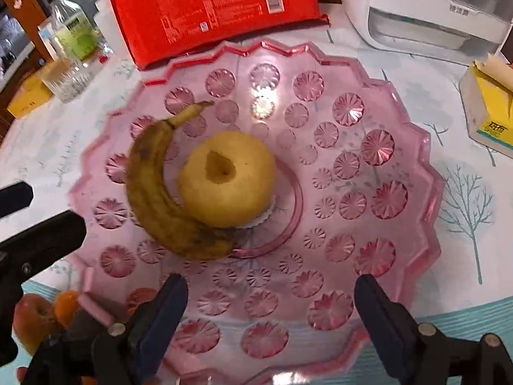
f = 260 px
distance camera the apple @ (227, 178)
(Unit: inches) It's 6.4 inches away.
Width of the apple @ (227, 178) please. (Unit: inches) Looks like 2.6 inches.
